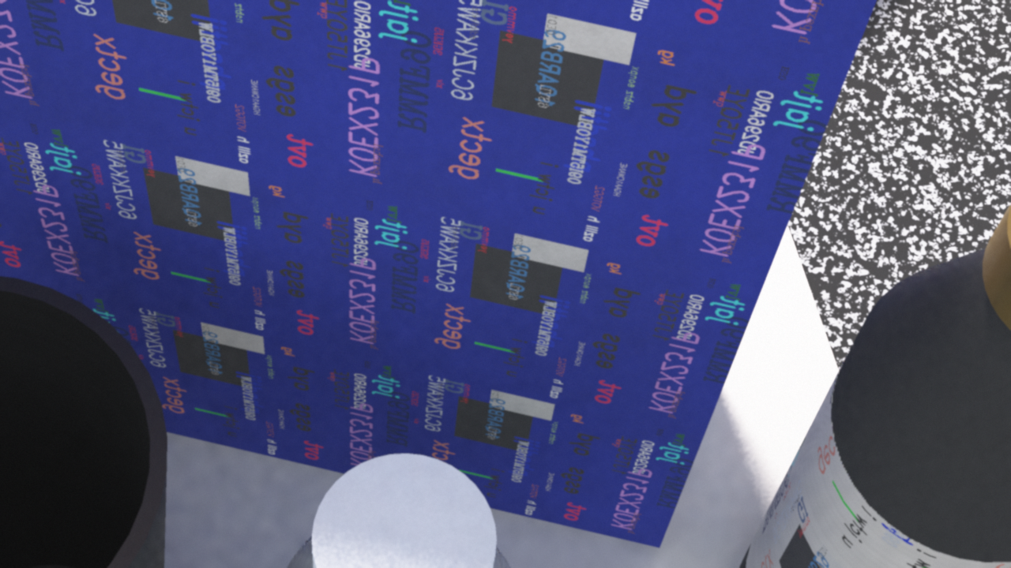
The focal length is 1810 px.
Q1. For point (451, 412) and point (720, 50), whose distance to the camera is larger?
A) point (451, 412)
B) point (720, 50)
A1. A

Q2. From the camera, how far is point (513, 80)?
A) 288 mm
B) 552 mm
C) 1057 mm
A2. A

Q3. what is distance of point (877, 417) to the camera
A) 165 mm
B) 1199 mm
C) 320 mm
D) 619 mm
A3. C

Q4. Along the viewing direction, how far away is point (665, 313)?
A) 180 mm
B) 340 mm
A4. B

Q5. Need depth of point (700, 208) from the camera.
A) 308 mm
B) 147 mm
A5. A

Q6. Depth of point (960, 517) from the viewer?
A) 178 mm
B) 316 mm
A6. B

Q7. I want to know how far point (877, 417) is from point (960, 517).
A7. 22 mm

